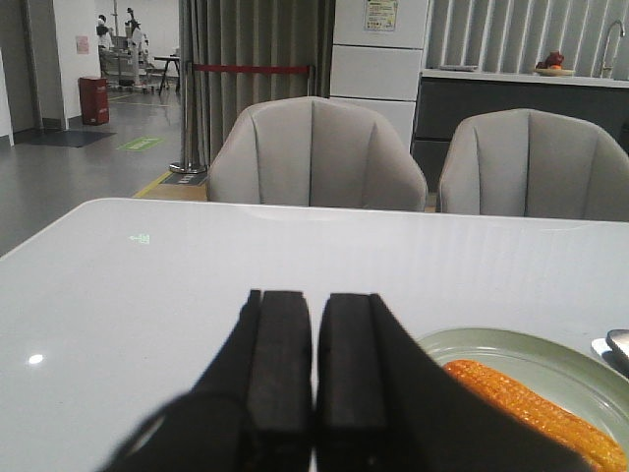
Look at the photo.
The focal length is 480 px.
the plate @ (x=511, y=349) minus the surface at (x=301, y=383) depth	370 millimetres
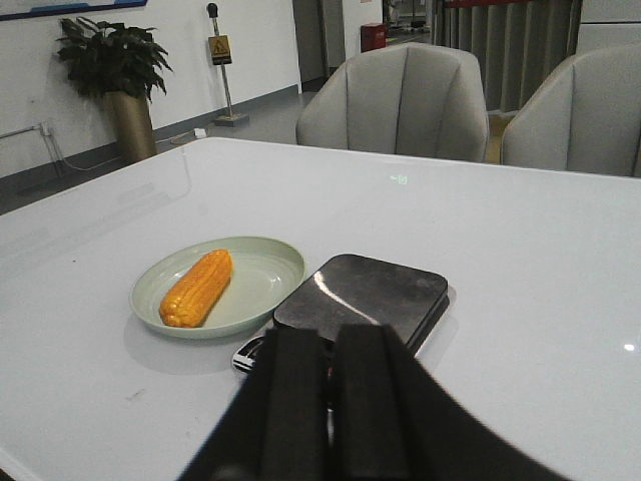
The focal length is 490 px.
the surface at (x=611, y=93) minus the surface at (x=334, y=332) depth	571 millimetres
